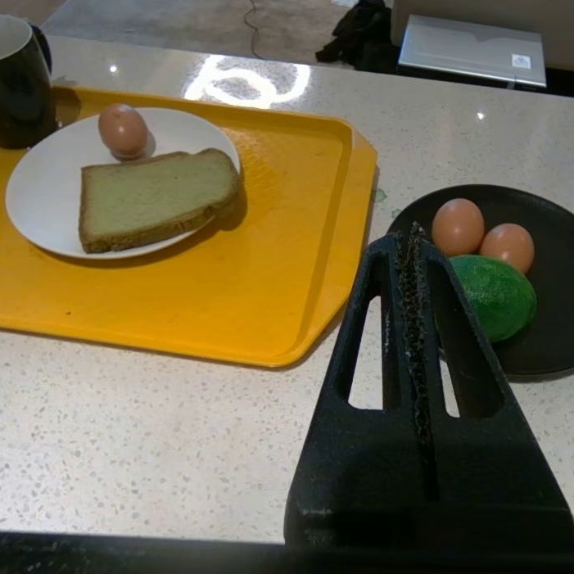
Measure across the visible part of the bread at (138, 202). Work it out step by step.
Actual span ≈ 13.3 cm
Edges: (80, 212), (239, 186)
Span in pixels = √((239 - 80)² + (212 - 186)²) = 161 px
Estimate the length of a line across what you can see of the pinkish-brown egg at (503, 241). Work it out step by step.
Actual span ≈ 4.0 cm
Edges: (487, 234), (534, 254)
Span in pixels = √((534 - 487)² + (254 - 234)²) = 51 px
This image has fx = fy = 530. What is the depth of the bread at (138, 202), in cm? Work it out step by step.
Depth = focal length × actual span / span in pixels = 530 × 13.3 / 161 = 43.8 cm
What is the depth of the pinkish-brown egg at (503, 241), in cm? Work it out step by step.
Depth = focal length × actual span / span in pixels = 530 × 4.0 / 51 = 41.6 cm
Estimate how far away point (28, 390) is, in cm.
36.7
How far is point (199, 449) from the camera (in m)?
0.349
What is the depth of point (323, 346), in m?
0.404
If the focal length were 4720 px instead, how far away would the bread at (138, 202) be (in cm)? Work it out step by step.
Depth = focal length × actual span / span in pixels = 4720 × 13.3 / 161 = 389.9 cm
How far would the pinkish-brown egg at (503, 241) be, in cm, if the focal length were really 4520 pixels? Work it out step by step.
Depth = focal length × actual span / span in pixels = 4520 × 4.0 / 51 = 354.5 cm
